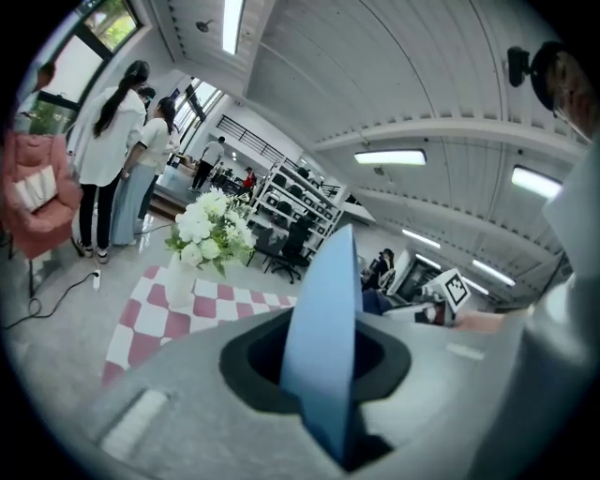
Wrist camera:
Q: For this photo, is point [192, 128] or point [348, 317] closer to the camera?
A: point [348, 317]
Q: Point [336, 222] or point [306, 125], farther from camera?
A: point [336, 222]
Q: Which one is more distant from the lens: point [377, 180] or point [241, 169]?
A: point [241, 169]
Q: Find the depth of point [291, 170]. [m] Digits only.
A: 2.51
